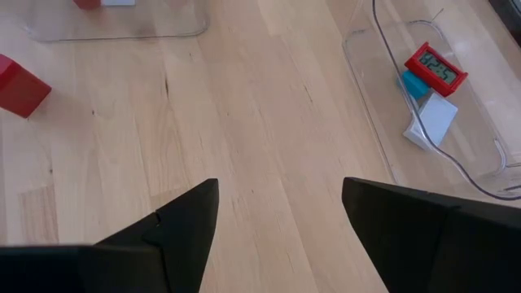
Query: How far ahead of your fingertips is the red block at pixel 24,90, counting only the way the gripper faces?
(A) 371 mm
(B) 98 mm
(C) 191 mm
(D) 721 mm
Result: C
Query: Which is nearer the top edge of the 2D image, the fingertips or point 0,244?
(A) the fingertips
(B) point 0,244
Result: A
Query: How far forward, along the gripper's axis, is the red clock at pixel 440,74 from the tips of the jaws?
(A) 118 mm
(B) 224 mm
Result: B
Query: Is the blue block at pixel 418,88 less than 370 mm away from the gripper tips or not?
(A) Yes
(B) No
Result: A
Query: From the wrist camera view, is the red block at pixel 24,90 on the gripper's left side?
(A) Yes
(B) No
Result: A
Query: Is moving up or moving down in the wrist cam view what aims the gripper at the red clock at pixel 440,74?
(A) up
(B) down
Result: A
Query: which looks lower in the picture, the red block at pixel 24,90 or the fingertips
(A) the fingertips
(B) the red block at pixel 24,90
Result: A
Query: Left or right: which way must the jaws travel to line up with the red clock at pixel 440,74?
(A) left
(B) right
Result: B
